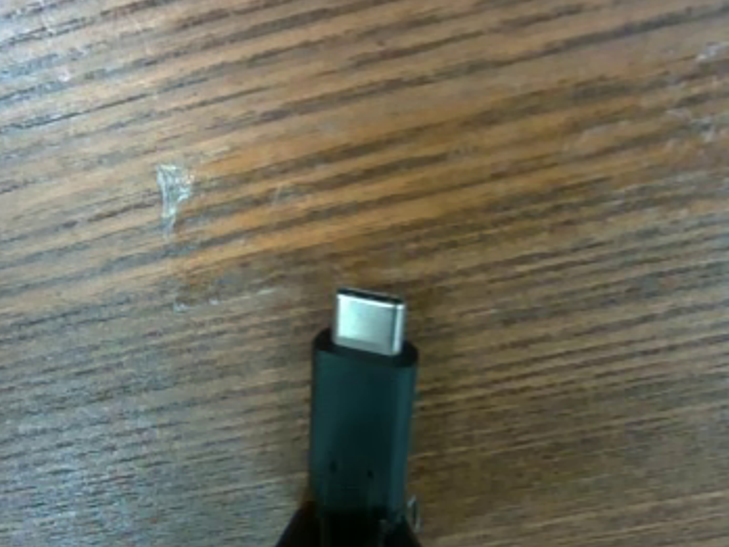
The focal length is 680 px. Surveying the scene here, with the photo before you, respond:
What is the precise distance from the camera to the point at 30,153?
7.5 cm

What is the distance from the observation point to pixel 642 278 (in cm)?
8.0

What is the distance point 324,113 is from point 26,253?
0.130 feet

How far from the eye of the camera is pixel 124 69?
0.072 metres

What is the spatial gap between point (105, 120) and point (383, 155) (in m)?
0.031

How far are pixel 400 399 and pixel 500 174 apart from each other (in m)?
0.029

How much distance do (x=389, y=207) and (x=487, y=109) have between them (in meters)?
0.015

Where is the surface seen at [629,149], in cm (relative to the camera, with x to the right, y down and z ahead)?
(2.9, -1.3, 7.4)

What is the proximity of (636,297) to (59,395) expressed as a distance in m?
0.073

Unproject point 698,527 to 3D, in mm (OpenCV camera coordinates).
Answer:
(46, 35, 94)

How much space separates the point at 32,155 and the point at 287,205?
1.15 inches

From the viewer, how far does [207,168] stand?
75 mm

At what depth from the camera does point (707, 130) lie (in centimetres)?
7.3

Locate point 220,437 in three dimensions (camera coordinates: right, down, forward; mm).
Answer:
(-19, 22, 89)

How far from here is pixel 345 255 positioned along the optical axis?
0.259 ft

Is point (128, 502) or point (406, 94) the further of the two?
point (128, 502)

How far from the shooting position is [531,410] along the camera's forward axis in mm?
87

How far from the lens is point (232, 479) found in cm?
9.2

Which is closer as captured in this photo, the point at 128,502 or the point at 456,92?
the point at 456,92

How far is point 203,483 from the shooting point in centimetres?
9.2
